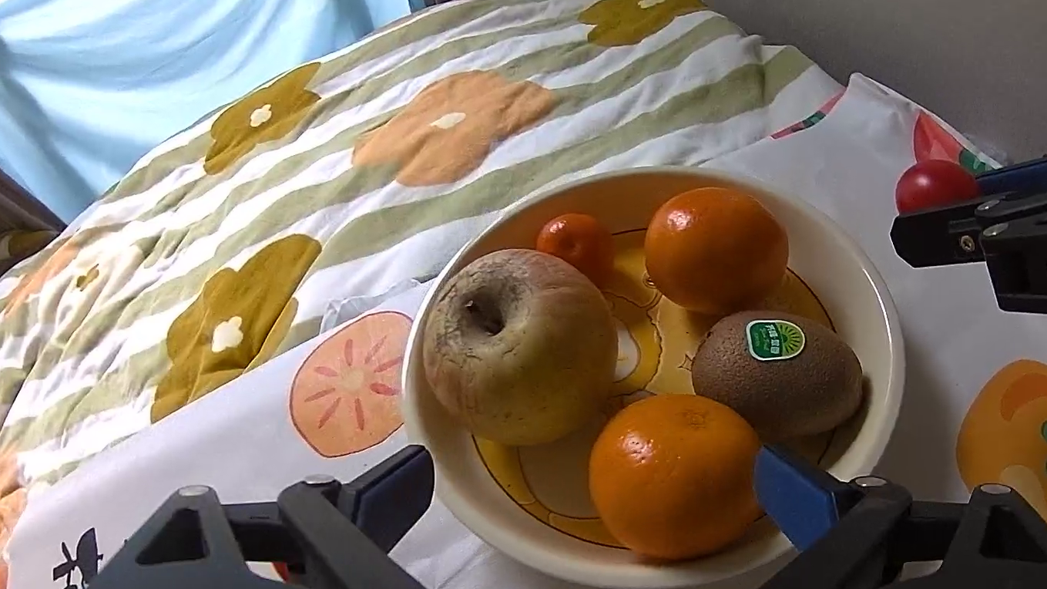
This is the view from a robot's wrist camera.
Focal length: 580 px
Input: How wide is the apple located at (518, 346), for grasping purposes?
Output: It measures about 7.4 cm.
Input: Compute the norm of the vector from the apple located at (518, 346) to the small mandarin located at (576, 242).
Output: Close to 8.5 cm.
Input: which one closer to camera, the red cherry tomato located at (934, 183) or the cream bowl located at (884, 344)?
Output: The red cherry tomato sits closer.
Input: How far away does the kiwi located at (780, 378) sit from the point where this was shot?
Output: 19.2 cm from the camera.
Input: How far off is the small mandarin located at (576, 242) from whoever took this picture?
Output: Roughly 26.1 cm.
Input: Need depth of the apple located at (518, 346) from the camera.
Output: Close to 19.0 cm.
